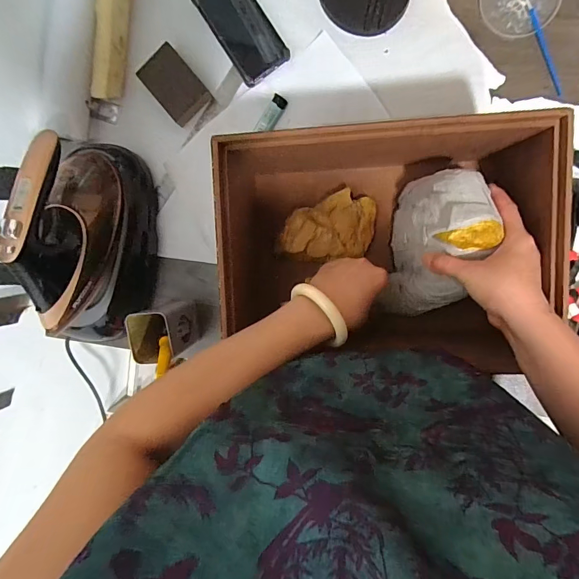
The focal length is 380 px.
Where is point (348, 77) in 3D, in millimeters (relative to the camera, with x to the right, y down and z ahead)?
(87, -312, 558)

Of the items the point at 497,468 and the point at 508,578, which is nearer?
the point at 508,578

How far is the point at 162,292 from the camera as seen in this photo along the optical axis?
24.71 inches

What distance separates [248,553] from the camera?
0.18 m

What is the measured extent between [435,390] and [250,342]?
17.8 centimetres

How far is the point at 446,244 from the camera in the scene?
1.333 ft

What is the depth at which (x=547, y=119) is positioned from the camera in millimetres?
367

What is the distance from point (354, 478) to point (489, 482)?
3.00 inches

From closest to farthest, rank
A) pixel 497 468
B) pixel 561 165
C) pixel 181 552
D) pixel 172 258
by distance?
1. pixel 181 552
2. pixel 497 468
3. pixel 561 165
4. pixel 172 258

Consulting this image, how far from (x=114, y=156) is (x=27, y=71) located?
6.64 inches

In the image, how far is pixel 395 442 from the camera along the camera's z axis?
0.25 metres

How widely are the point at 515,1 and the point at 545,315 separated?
0.49 meters

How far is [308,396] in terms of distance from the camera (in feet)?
1.04

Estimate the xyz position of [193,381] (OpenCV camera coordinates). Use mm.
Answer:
(-90, 87, 357)

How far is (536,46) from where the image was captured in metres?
0.54

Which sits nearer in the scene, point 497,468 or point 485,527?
point 485,527

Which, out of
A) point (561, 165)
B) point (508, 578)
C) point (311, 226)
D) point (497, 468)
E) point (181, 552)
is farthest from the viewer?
point (311, 226)

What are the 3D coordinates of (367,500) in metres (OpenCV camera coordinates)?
(0.038, 0.101, 0.181)

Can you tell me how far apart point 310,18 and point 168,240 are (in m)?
0.40

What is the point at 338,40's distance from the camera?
1.835 feet

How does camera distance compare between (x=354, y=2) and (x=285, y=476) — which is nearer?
(x=285, y=476)

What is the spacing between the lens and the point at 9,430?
606 millimetres

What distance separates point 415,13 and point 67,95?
1.763ft
